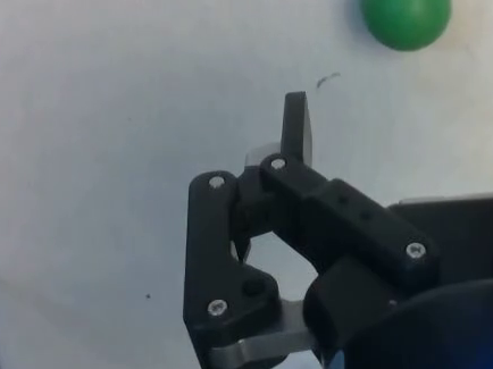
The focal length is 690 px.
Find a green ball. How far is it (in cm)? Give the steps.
Position in the image: (407, 1)
Endpoints: (359, 2), (451, 2)
Apparent size = 451 - 359 = 92 px
Actual size ≈ 4.3 cm
Distance from the camera = focal length * actual size / apparent size = 690 * 4.3 / 92 = 32.2 cm
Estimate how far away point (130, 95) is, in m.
0.396
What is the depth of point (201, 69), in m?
0.384
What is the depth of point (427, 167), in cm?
41.4
